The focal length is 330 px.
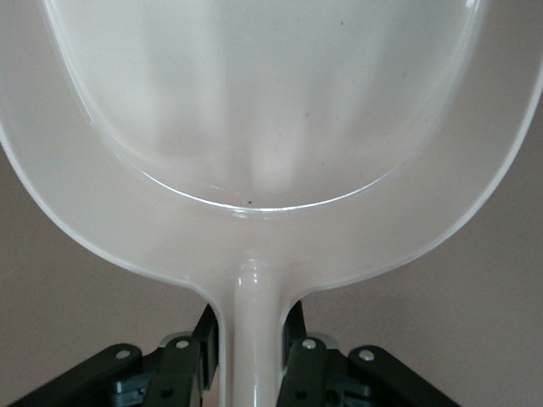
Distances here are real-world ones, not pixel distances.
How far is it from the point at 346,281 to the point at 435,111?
3.71 inches

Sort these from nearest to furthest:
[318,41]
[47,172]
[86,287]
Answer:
1. [47,172]
2. [318,41]
3. [86,287]

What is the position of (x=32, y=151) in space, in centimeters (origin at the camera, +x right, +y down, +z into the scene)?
(-9.8, -2.3, 13.3)

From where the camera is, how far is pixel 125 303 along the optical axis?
21.8 cm

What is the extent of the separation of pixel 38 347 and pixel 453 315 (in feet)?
0.942

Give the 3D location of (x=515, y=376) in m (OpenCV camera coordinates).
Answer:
(0.170, 0.120, 0.231)

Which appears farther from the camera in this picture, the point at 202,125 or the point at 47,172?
the point at 202,125

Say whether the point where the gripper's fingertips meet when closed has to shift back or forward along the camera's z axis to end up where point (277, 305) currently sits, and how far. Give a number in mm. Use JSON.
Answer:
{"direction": "back", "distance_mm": 25}

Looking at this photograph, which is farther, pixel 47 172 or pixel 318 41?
pixel 318 41

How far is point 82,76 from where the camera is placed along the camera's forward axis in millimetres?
161

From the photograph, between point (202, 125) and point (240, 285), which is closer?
point (240, 285)

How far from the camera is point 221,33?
0.155 m

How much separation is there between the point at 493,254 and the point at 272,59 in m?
0.174

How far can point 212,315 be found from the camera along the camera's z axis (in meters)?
0.141

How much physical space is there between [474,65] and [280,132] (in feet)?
0.308

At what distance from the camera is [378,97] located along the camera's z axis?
0.163 metres

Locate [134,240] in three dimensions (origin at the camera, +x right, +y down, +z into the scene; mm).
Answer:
(-61, 15, 144)

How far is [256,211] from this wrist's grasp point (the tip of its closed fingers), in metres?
0.062

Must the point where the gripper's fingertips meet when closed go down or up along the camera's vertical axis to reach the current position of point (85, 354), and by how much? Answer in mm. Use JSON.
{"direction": "down", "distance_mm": 43}

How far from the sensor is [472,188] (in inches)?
5.18

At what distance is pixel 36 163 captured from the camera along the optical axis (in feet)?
0.435

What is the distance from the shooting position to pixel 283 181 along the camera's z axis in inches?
6.98

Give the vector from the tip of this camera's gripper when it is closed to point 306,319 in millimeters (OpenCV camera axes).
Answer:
(32, 13, 55)

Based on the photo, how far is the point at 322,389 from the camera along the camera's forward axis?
0.289 feet

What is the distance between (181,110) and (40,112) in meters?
0.061

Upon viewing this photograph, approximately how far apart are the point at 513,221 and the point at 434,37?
11.7cm

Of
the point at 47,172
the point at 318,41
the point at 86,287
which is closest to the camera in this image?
the point at 47,172
